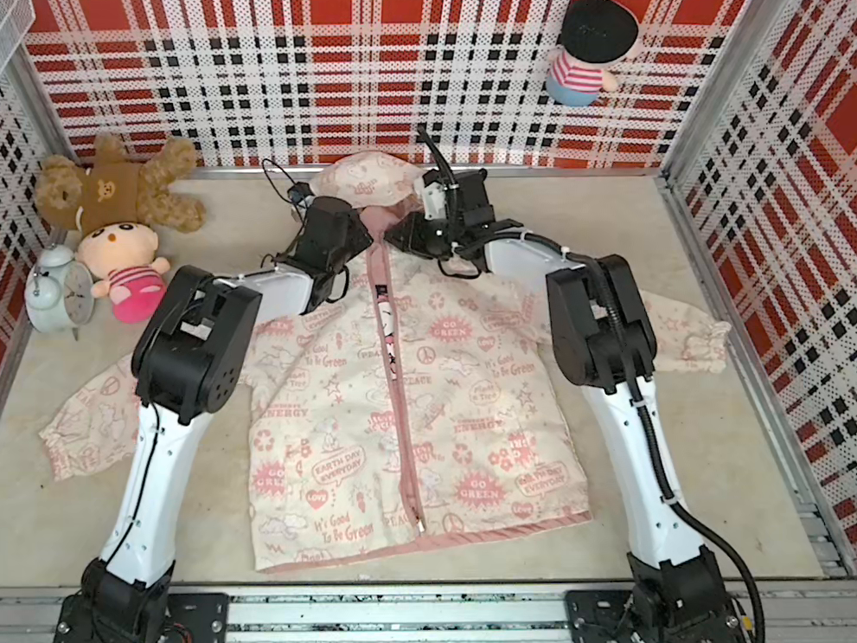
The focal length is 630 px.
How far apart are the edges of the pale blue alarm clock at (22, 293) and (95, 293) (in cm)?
11.9
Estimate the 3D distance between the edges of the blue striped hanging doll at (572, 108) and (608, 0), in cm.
16.7
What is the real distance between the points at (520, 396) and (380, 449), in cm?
21.9
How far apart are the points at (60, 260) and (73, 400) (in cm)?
20.9
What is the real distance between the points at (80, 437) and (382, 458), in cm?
42.2
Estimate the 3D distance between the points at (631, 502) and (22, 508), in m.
0.754
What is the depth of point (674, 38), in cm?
105.7
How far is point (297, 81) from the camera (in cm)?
113.4
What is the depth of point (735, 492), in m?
0.862
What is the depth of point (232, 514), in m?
0.838
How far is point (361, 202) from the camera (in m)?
1.148
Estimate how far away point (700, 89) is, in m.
1.131
